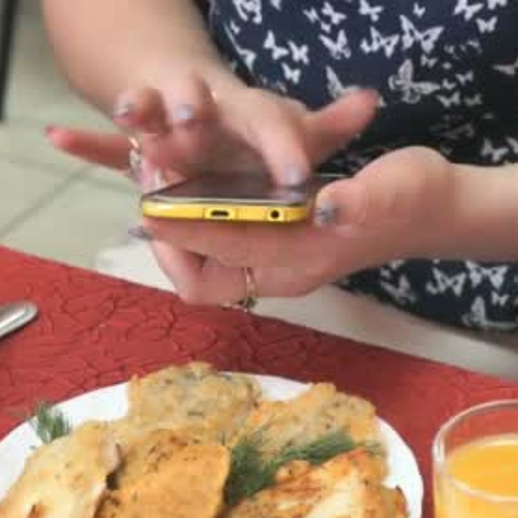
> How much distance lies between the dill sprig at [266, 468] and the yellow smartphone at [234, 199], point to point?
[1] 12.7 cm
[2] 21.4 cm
[1]
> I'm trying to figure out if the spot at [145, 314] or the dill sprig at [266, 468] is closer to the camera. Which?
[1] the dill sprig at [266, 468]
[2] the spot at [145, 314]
[1]
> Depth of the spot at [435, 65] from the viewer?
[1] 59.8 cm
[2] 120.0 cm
[2]
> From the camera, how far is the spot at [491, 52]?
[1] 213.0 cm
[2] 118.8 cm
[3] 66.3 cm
[2]
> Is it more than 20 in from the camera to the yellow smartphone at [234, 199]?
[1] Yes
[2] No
[1]
